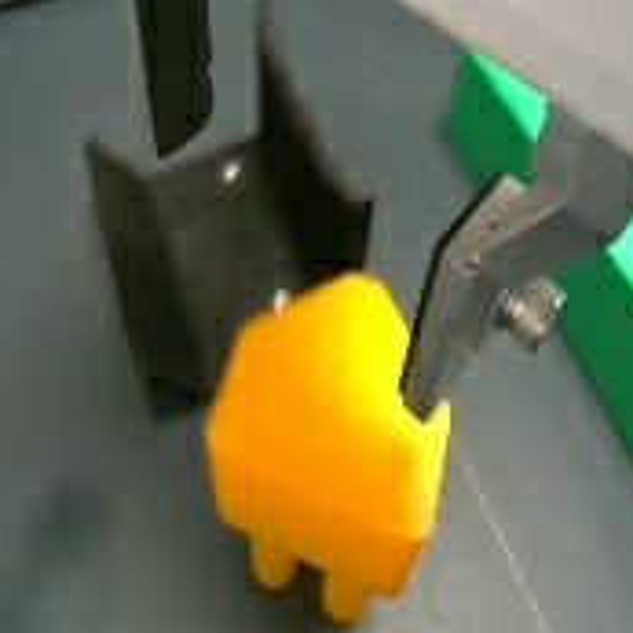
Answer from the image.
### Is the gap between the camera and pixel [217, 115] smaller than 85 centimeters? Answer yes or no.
yes

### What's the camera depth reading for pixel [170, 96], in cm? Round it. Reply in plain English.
Its depth is about 17 centimeters.

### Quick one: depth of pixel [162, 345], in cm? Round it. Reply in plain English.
Pixel [162, 345] sits about 25 centimeters away.

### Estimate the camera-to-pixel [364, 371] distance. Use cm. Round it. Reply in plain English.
Maybe 16 centimeters.

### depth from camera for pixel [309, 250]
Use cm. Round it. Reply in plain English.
31 centimeters from the camera.

